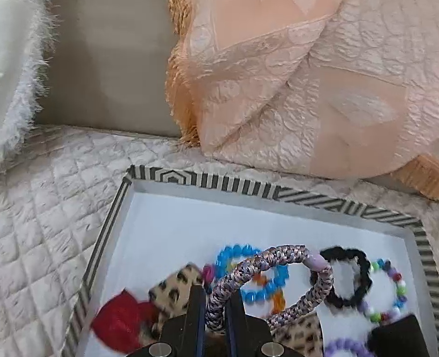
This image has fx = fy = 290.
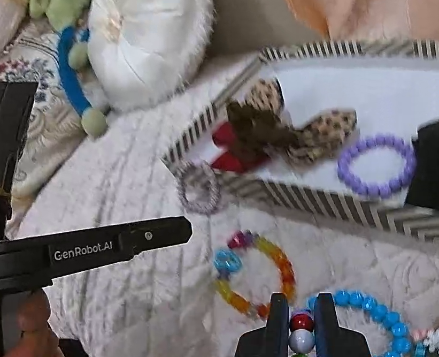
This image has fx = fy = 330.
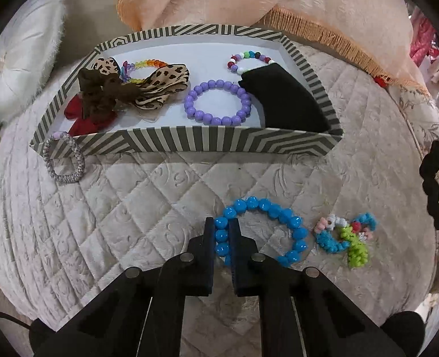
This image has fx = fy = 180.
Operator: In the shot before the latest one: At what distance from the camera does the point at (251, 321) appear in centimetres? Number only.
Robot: 21.5
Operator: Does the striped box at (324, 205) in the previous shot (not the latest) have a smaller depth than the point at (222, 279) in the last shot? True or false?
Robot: False
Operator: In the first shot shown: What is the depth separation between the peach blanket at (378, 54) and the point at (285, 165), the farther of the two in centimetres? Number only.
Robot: 7.7
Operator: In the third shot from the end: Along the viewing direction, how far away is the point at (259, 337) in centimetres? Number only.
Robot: 8.1
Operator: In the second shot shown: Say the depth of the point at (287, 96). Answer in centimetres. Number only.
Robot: 39.5
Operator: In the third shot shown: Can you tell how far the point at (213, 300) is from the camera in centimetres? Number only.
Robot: 10.0
